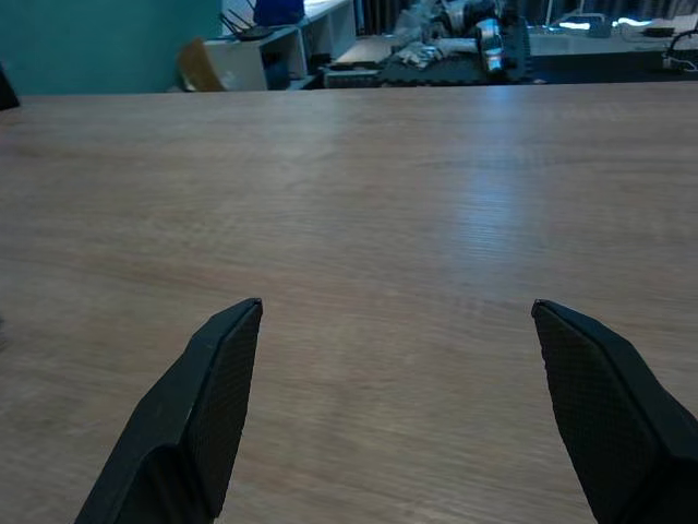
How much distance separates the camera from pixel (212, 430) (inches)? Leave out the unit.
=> 2.9
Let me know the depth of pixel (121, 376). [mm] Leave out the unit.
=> 242
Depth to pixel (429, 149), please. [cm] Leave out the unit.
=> 44.2
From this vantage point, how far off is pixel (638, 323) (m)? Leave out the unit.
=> 0.236
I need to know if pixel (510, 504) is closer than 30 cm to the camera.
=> Yes.
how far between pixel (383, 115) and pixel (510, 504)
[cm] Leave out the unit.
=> 44.8
